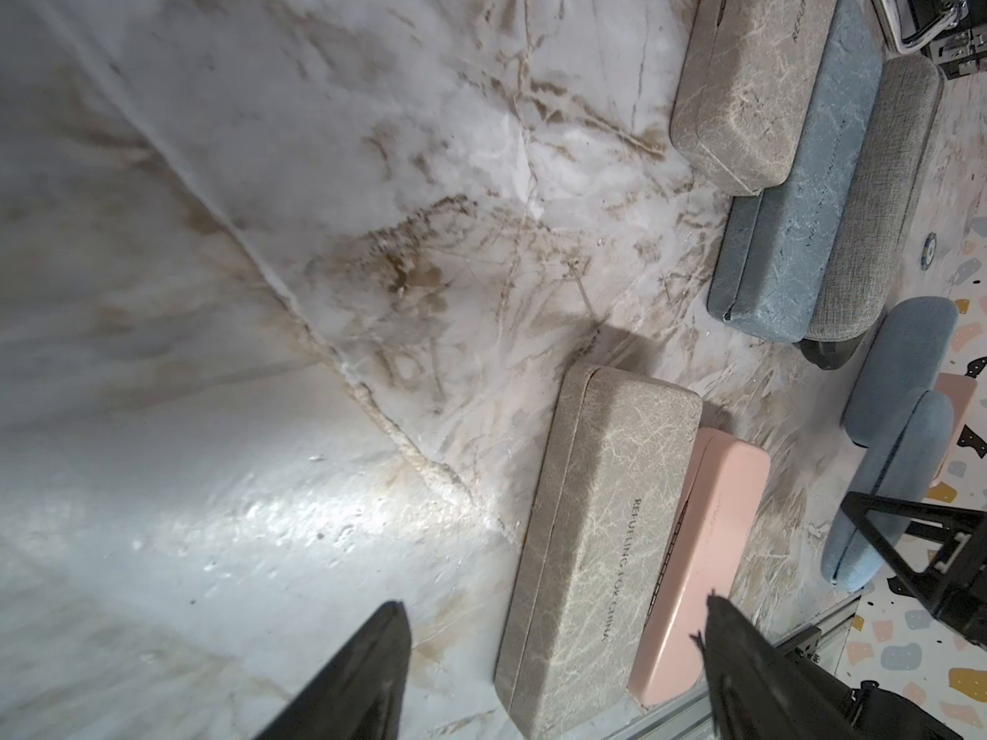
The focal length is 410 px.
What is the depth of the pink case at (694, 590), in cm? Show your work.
Physical size ≈ 15.8 cm
Edges: (664, 700), (737, 439)
Apparent size = sqrt((737 - 664)^2 + (700 - 439)^2) = 271 px
Depth = focal length * physical size / apparent size = 410 * 15.8 / 271 = 23.9 cm
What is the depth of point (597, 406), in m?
0.170
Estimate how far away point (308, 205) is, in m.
0.118
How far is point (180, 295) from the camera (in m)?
0.105
